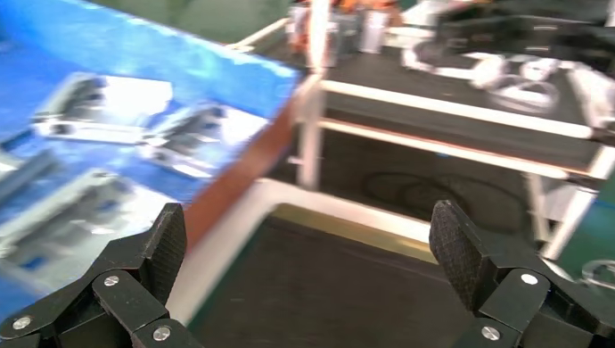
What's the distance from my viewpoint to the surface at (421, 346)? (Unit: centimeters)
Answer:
Approximately 47.3 cm.
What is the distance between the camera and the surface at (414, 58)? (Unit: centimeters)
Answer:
Approximately 136.0 cm.
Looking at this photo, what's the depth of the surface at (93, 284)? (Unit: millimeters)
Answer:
Approximately 99 mm.
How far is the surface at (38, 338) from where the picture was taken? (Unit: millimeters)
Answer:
Approximately 80 mm.
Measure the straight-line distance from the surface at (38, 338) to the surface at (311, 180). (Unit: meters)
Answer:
Approximately 0.754 m.
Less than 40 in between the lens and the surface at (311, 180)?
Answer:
Yep.
